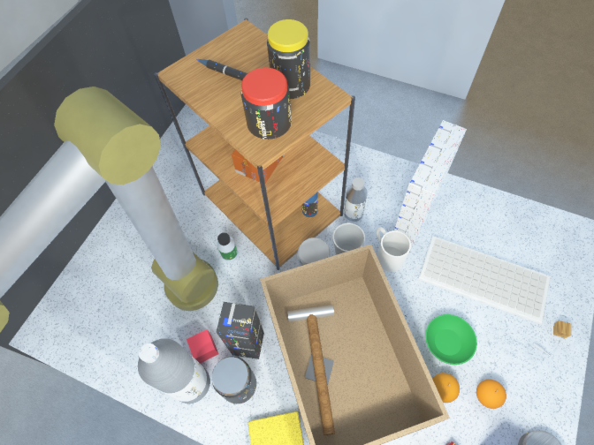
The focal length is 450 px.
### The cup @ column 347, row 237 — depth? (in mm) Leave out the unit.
1173

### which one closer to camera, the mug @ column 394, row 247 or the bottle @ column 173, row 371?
bottle

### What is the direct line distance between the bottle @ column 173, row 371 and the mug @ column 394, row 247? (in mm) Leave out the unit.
639

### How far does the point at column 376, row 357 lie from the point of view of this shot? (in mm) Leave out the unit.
1060

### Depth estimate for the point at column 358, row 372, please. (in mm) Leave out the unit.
1045

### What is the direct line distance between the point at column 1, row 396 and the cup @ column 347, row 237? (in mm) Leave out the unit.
1406

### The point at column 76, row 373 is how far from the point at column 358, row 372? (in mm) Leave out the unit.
660

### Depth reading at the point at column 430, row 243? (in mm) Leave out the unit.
1185

